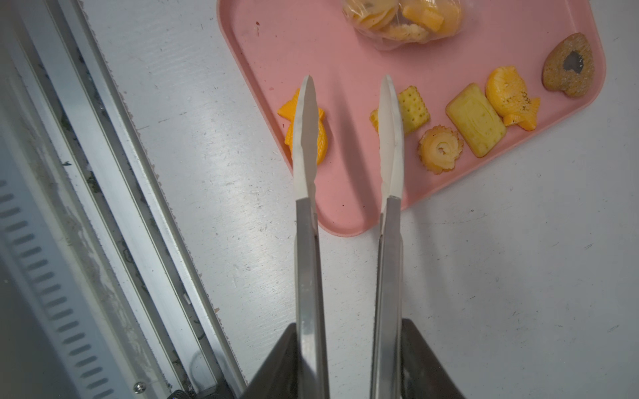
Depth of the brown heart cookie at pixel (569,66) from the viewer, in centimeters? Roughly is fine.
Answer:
22cm
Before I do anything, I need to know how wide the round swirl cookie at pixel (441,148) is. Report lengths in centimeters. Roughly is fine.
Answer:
4cm
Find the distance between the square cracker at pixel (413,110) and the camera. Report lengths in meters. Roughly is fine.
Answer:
0.21m
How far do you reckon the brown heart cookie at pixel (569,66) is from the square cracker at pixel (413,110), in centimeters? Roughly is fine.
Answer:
16cm
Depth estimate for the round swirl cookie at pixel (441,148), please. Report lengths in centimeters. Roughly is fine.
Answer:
21cm
